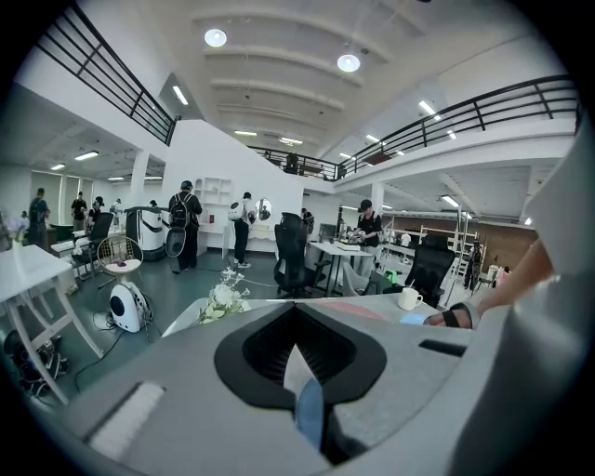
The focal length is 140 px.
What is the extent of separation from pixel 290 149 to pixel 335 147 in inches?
111.57

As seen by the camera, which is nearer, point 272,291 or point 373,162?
point 272,291

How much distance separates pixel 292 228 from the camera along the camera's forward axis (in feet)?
4.654

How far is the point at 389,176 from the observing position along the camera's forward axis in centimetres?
284.3

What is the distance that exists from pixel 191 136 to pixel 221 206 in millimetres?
2199

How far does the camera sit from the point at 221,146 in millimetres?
3051

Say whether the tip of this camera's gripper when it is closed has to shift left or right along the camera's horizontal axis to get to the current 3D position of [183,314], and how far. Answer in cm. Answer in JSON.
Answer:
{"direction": "left", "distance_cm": 40.3}

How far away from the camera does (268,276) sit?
99.24 inches

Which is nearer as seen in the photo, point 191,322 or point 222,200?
point 191,322

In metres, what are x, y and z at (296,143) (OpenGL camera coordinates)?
(0.129, 5.091, -7.099)

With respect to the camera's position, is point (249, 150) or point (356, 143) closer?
point (249, 150)

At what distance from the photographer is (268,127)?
6074 mm

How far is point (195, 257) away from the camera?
2425 mm

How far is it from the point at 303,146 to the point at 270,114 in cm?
288.2

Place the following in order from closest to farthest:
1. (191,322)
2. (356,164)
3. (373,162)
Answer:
(191,322) < (373,162) < (356,164)

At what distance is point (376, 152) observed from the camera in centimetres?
352.7

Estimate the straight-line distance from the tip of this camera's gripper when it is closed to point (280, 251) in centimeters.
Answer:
151.5

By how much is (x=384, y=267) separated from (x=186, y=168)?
19.085ft

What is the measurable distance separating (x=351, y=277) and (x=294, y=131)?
7.691 metres

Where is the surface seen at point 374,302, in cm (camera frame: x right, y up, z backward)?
(41.5, -35.7, -62.1)

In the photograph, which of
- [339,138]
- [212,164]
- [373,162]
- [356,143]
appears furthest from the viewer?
[356,143]

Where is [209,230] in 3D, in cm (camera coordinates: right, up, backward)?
(-203.1, 8.5, -308.1)

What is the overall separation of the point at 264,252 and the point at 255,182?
1.902 metres

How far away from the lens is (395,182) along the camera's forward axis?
121.47 inches

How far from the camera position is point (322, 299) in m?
0.644

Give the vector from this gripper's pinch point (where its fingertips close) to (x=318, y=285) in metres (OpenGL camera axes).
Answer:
(0.417, -0.854, -2.206)

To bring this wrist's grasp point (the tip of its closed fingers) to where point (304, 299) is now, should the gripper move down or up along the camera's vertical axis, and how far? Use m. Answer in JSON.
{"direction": "down", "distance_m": 0.276}
